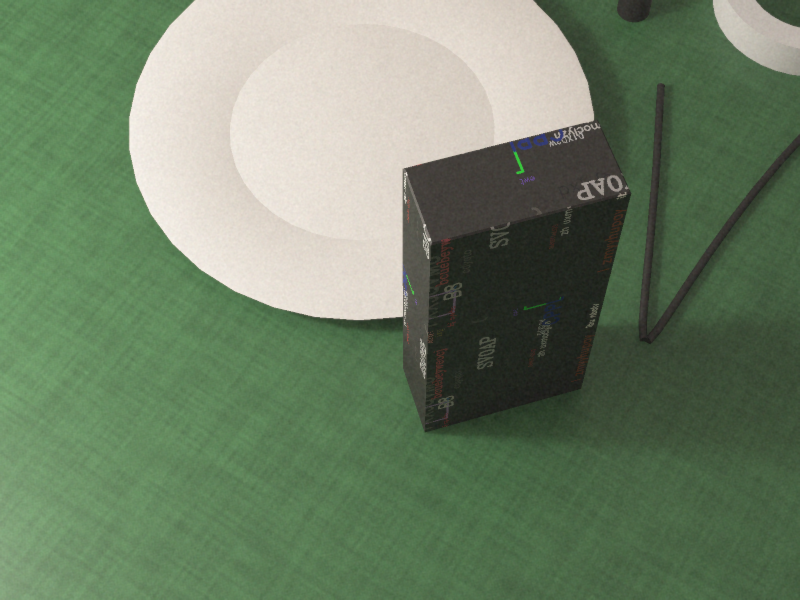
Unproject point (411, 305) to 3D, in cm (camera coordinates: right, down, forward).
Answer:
(0.5, 0.3, 66.0)

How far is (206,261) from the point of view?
2.509 ft

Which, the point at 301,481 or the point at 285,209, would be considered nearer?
the point at 301,481

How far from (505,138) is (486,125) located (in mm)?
15

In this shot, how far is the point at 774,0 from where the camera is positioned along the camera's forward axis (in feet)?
2.862

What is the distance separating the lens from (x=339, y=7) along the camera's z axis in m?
0.861

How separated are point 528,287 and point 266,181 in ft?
0.760

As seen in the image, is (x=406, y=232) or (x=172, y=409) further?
(x=172, y=409)

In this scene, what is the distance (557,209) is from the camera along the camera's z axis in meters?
0.574

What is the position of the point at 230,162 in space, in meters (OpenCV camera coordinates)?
(-0.098, -0.079, 0.809)

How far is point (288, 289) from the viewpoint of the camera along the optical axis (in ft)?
2.485

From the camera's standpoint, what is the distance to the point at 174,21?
0.846 m

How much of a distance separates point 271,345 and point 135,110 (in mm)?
168

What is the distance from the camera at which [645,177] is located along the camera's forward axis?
2.653ft

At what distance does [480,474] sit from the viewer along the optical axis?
0.720 metres

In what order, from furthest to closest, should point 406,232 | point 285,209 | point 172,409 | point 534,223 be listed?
1. point 285,209
2. point 172,409
3. point 406,232
4. point 534,223

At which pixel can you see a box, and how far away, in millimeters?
(507, 270), 604 millimeters
